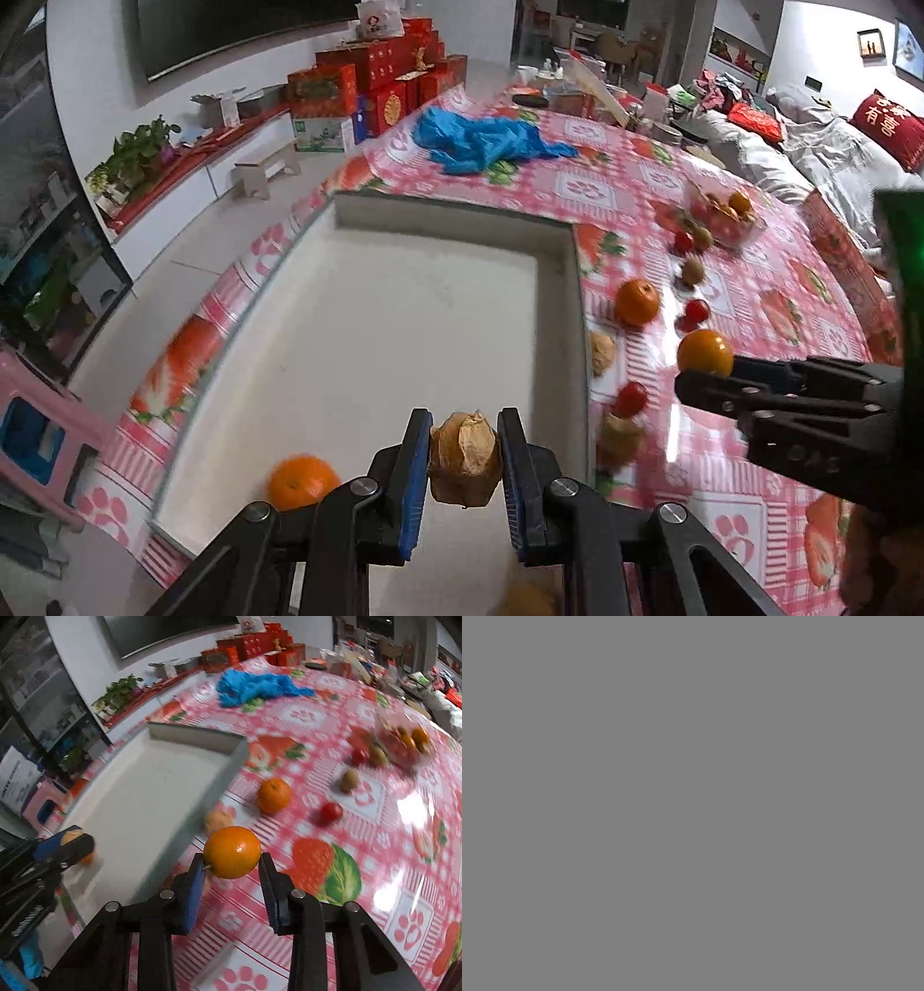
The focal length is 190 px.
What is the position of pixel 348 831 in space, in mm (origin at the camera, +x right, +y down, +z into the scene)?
(122, 29, 167)

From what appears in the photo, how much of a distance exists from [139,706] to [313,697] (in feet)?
4.767

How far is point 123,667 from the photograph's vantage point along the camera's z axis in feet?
3.791

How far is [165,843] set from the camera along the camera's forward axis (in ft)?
0.639

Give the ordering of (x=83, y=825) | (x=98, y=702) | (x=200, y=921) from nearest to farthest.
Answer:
(x=200, y=921) → (x=83, y=825) → (x=98, y=702)

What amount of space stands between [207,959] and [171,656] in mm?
2233

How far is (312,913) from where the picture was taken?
59 mm

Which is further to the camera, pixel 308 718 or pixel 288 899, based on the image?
pixel 308 718

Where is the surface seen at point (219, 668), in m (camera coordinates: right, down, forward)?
(-0.117, -1.340, 1.504)

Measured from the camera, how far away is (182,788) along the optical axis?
0.236 m

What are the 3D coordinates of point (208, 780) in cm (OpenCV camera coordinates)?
(-2.8, -2.9, 23.5)

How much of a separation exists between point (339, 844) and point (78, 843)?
23.7 cm

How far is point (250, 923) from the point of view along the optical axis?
0.138 meters

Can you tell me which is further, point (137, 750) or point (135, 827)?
point (137, 750)

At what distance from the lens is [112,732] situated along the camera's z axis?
1200 millimetres

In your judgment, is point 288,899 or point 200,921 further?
point 200,921

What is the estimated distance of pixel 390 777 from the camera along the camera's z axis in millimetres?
191

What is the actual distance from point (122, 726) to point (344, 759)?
61.95 inches

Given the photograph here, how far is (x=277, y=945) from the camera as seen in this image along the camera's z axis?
0.401 feet

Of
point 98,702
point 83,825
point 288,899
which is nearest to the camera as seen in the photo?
point 288,899

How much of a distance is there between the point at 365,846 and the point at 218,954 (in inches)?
6.93

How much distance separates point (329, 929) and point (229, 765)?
185mm

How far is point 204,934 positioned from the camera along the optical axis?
137mm
